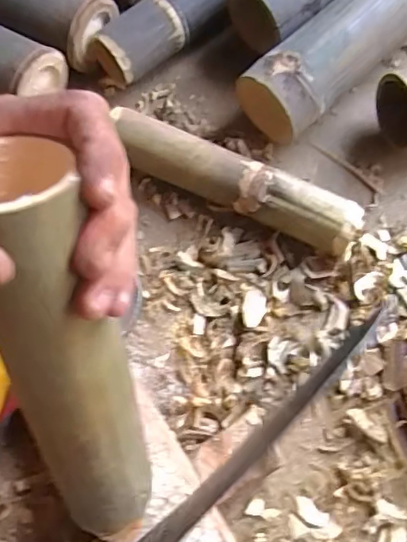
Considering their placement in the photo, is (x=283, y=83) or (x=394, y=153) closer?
(x=283, y=83)

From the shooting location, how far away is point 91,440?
28.0cm

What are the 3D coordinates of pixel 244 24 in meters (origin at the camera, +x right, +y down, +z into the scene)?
(0.041, -0.250, 0.526)

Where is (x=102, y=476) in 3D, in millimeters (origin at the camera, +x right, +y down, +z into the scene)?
(-51, 103, 304)

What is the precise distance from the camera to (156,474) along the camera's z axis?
384mm

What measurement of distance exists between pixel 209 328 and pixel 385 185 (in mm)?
213

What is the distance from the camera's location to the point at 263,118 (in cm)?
50.5

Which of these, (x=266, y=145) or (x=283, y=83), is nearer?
(x=283, y=83)

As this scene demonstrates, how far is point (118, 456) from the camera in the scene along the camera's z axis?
0.301 metres

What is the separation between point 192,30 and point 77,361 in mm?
422

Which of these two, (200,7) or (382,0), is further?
(200,7)

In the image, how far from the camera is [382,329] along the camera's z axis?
47.1cm

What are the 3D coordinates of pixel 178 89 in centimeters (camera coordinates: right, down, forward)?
(-2.7, -19.2, 56.0)

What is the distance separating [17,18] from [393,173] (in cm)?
40.2

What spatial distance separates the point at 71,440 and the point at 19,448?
0.214 m

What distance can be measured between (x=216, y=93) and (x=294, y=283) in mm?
214

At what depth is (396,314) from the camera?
472mm

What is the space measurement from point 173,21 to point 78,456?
0.410 metres

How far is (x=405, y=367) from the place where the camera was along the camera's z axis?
453mm

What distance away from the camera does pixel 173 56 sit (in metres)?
0.558

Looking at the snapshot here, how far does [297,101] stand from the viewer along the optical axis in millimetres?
464
